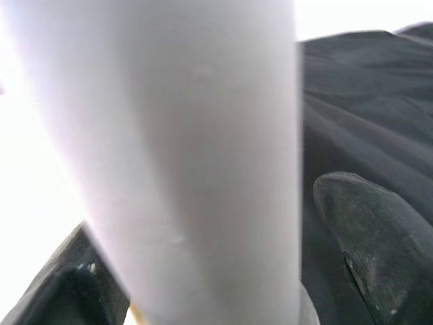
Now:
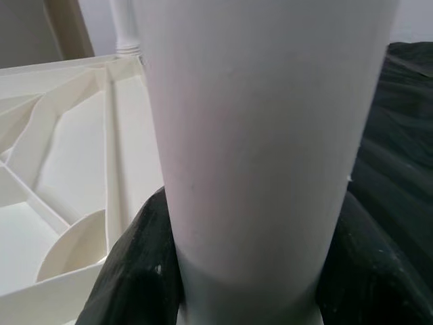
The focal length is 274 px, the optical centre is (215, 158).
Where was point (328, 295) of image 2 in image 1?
on the gripper
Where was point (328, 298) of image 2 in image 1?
on the gripper
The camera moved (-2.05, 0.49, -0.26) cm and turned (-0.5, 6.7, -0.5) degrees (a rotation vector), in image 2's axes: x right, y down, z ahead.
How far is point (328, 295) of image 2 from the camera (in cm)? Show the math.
Match in image 1: it moves with the camera, so can't triangulate
Depth ~ 6.2 cm
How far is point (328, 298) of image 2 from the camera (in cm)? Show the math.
Match in image 1: it moves with the camera, so can't triangulate
Depth ~ 6.2 cm
